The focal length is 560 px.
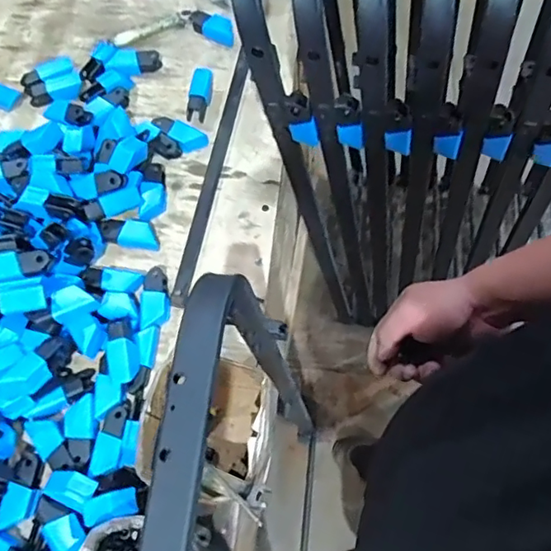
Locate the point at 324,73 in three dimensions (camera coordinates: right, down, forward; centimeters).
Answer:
(5.8, -23.8, 65.8)

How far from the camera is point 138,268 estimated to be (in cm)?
77.0

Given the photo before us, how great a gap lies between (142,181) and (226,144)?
14.0 cm

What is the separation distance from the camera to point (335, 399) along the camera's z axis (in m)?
1.414

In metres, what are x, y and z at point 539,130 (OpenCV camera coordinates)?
(0.315, -0.173, 0.665)

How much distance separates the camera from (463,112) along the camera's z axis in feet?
2.227

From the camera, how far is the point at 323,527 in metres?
1.317

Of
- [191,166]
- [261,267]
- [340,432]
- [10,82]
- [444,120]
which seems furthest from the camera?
[340,432]

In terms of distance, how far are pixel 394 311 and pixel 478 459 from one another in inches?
9.47

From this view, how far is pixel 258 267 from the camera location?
0.757 metres

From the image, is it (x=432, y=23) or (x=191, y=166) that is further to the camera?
(x=191, y=166)

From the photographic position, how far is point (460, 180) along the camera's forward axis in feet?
5.071

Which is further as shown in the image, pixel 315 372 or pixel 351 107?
pixel 315 372

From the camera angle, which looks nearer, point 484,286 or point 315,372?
point 484,286

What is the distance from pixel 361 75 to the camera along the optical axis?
64.2 cm

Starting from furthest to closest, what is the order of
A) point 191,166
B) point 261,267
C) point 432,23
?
point 191,166
point 261,267
point 432,23

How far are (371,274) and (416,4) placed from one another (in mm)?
606

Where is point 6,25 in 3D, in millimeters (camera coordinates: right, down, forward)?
(-485, -449, 1004)

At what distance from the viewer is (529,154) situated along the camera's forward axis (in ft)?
2.341

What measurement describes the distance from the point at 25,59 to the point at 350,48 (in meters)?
0.623

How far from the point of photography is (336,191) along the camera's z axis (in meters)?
0.884

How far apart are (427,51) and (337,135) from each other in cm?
16.9

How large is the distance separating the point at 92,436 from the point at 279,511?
0.780 metres
